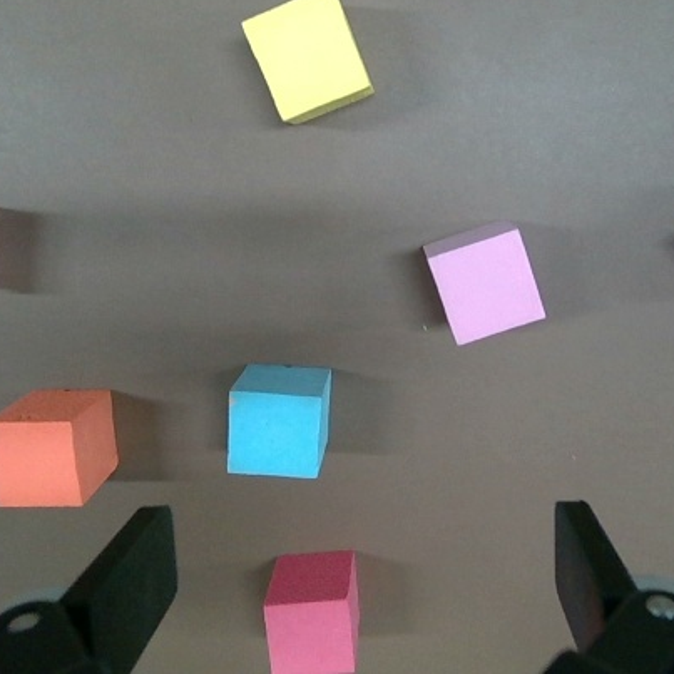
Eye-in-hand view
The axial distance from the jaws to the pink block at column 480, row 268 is 9.7 inches.
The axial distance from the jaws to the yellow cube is 9.5 inches.
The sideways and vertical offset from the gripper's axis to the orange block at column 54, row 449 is 8.8 inches to the left and 3.4 inches down.
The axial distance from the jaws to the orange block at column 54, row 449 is 10.2 inches.
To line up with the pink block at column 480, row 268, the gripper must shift right.
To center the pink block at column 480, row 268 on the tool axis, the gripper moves 2.3 inches to the right and 1.4 inches up.
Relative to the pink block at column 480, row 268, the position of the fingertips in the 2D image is lower.
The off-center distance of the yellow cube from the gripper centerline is 2.0 inches to the left.
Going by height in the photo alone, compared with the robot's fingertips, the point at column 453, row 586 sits lower.
